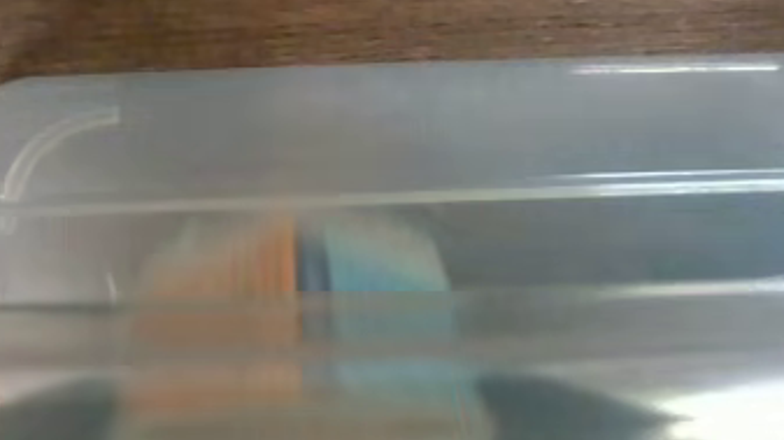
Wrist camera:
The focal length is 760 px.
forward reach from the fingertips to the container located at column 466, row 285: 4.2 centimeters
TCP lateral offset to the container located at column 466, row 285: right: 3.1 centimeters
